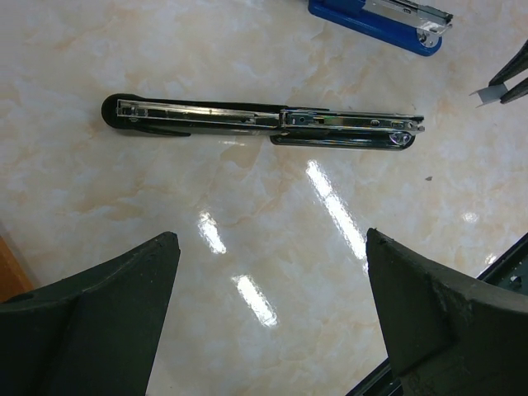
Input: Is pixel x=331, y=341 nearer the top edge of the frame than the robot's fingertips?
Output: No.
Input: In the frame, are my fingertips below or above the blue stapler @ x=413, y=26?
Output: The fingertips appear below the blue stapler @ x=413, y=26 in the frame.
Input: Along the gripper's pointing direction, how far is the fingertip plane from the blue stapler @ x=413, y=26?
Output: Close to 10.4 in.
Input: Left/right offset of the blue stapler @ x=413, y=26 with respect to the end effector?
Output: From here, 5.7 in right.
